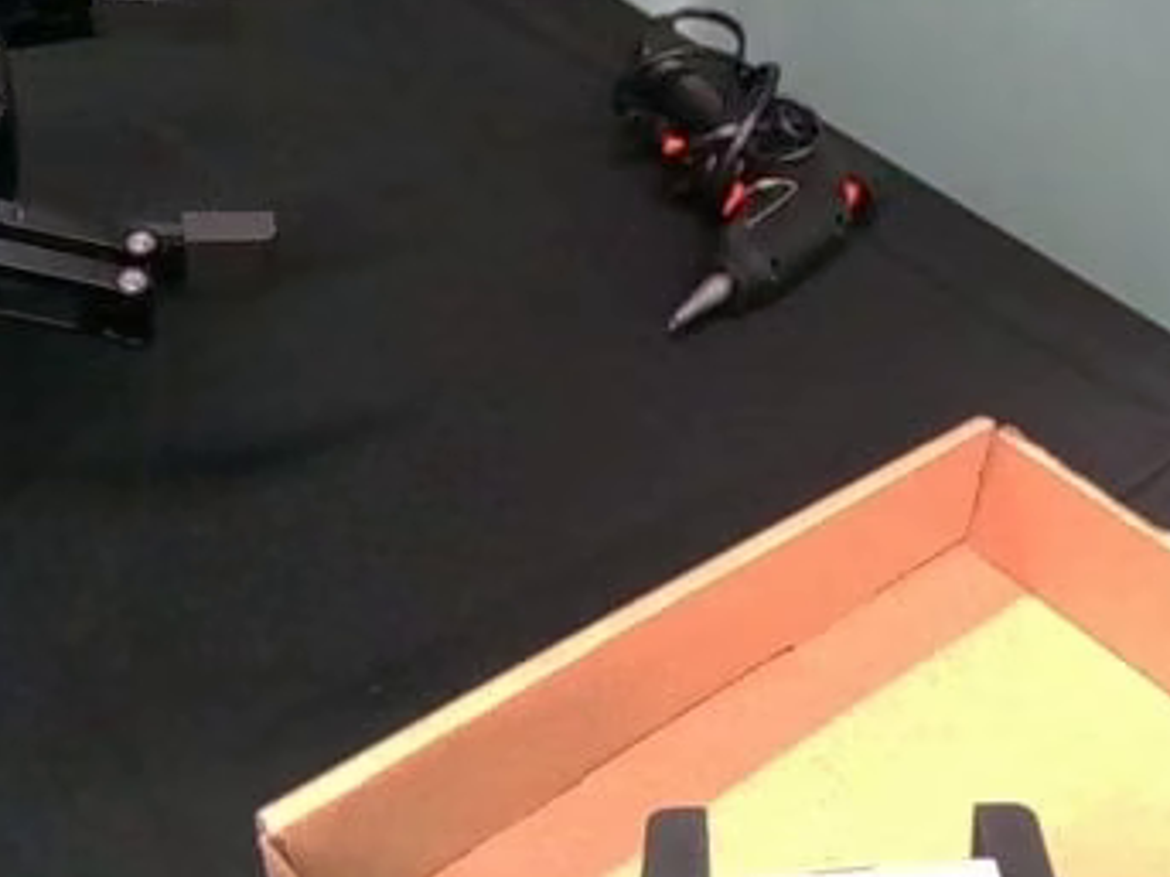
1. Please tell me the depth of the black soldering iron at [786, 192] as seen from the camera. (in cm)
46.7
